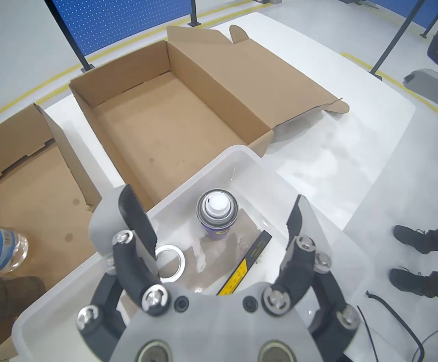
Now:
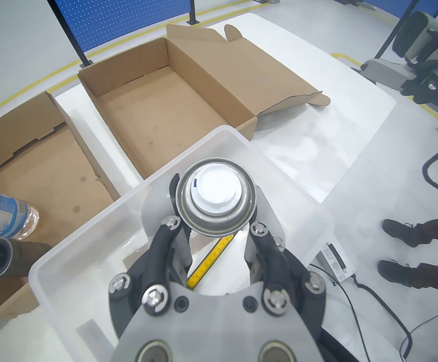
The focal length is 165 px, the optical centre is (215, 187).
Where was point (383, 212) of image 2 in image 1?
[394, 217]
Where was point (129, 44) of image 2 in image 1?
[130, 47]
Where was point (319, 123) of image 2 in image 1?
[337, 133]
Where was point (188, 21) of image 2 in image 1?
[189, 23]
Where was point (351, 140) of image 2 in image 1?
[373, 152]
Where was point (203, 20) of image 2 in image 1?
[205, 21]
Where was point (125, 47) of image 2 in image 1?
[126, 50]
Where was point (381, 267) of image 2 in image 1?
[392, 276]
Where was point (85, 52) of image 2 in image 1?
[86, 56]
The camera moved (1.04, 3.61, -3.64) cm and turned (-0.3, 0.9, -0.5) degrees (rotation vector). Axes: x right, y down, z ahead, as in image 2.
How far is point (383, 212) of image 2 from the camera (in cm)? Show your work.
Same point in image 1: (394, 217)
Lens distortion: too large to triangulate
Depth by eye ≈ 105.0 cm
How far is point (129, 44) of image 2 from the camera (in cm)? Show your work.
Same point in image 1: (130, 47)
Lens distortion: too large to triangulate
Depth by eye ≈ 176.0 cm
